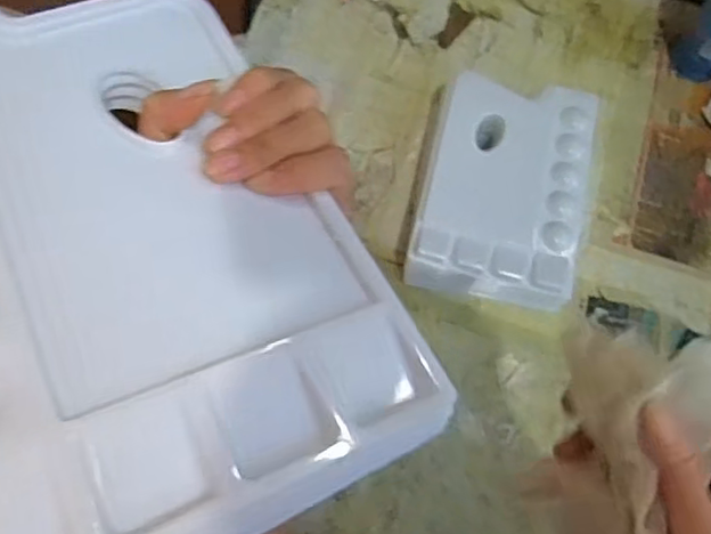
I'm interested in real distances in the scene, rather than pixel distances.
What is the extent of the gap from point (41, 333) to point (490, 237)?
0.529 meters

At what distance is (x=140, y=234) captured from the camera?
0.843 feet

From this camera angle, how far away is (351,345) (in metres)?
0.250

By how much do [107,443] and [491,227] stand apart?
540mm

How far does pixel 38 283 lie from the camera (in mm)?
234

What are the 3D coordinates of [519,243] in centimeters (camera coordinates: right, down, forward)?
(15.8, -2.5, 69.7)

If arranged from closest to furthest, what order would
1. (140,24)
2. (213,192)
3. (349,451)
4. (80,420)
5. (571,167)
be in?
(80,420), (349,451), (213,192), (140,24), (571,167)

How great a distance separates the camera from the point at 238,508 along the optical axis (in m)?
0.217

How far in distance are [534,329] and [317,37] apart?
43.3cm

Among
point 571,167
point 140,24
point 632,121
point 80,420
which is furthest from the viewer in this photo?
point 632,121

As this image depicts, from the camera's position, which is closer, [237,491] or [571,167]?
[237,491]

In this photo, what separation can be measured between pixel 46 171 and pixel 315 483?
0.468ft

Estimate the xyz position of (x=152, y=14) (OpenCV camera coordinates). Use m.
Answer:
(-0.091, -0.113, 0.311)

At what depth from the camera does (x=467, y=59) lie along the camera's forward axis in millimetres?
851

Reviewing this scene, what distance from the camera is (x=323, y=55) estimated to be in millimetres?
855

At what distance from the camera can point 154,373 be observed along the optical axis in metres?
0.229

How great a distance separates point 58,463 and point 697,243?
0.737 m

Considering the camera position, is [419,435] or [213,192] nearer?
[419,435]

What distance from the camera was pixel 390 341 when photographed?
25.5 centimetres

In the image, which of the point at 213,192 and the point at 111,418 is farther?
the point at 213,192

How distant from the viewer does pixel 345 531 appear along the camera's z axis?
70.3 cm

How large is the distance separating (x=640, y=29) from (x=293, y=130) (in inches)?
29.13

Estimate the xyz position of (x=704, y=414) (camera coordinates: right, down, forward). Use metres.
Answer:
(0.139, 0.058, 0.293)
